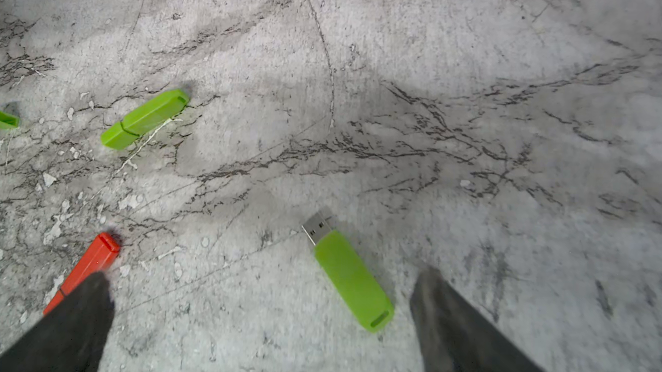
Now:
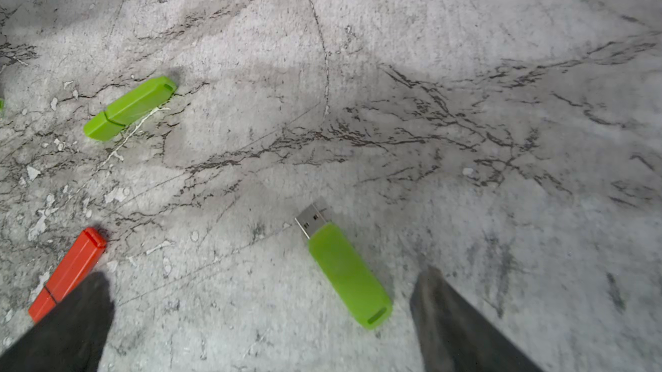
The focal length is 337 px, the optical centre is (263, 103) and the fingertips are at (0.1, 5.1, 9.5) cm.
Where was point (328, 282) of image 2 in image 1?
[333, 287]
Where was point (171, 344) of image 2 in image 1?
[182, 346]
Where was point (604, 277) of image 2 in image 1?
[593, 284]
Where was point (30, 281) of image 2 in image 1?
[45, 283]
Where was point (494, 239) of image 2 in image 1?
[490, 248]
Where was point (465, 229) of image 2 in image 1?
[462, 238]
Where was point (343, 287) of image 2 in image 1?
[347, 291]
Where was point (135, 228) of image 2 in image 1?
[147, 234]
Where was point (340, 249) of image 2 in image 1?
[344, 256]
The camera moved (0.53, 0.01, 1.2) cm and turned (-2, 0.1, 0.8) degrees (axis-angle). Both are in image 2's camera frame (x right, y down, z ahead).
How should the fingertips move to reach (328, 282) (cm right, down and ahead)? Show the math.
Match in image 1: (333, 287)
Lens distortion: small
Without the rotation = (333, 287) rotated by (2, -0.1, -0.8) degrees = (334, 271)
Shift in y = 271 − 282 = -11 px
Pixels from centre = 271 − 103 = 168 px
Depth = (focal length × move down − pixels from centre × move ahead) ÷ shift = (337 × 0.01 − 168 × 1.2) ÷ (-11) = (3.37 − 201.6) ÷ (-11) = -198.23 ÷ (-11) = 18.0 cm
Right of the camera ≈ 3.5 cm
Down from the camera ≈ 9.0 cm
From the fingertips = (right, down, depth) − fingertips = (3.5, 9.0, 18.0) − (0.1, 5.1, 9.5) = (3.4, 3.9, 8.5) cm
Between the fingers? no
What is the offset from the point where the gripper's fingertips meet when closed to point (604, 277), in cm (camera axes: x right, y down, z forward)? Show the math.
Match in image 1: (593, 284)
Lens distortion: small, but non-square pixels can throw off triangulation
Estimated depth ≈ 14.4 cm
Right of the camera ≈ 14.6 cm
Down from the camera ≈ 7.0 cm
From the fingertips = (right, down, depth) − fingertips = (14.6, 7.0, 14.4) − (0.1, 5.1, 9.5) = (14.5, 1.9, 4.9) cm
Between the fingers? no
